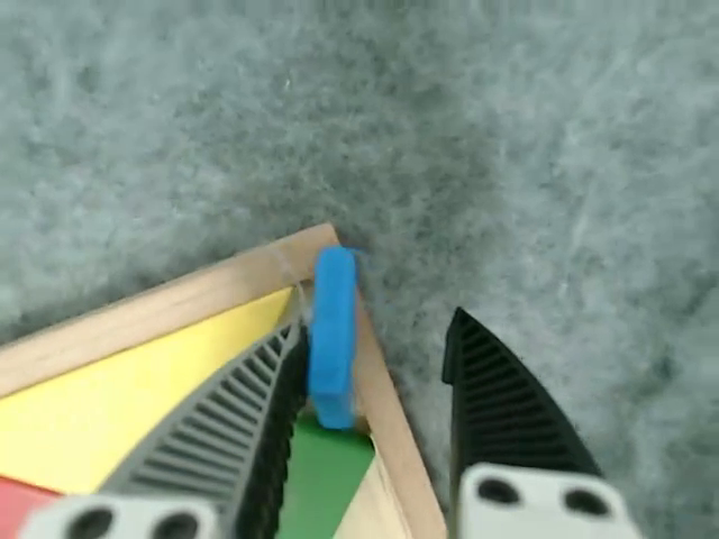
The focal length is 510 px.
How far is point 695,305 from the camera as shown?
13.5cm

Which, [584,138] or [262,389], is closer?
[262,389]

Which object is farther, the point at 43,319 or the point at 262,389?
the point at 43,319

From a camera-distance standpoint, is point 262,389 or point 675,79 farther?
point 675,79

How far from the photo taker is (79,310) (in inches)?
4.83

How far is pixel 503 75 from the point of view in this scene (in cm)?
11.8

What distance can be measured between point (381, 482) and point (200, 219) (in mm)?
85

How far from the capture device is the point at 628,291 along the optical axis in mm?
133

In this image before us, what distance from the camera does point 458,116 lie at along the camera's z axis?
119 mm

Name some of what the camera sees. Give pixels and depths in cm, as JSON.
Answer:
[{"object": "wooden tray", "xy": [170, 307], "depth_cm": 11.9}]

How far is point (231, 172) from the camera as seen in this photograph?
0.385 feet

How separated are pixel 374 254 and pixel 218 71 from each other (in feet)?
0.178

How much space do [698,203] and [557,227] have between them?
0.037 meters

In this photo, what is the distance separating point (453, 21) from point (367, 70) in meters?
0.022

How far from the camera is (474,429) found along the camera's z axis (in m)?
0.091

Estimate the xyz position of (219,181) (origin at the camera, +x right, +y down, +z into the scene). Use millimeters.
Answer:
(-32, -22, 118)

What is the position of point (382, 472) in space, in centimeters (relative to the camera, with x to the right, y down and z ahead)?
(0.6, 5.3, 13.8)

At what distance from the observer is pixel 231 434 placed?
89 mm
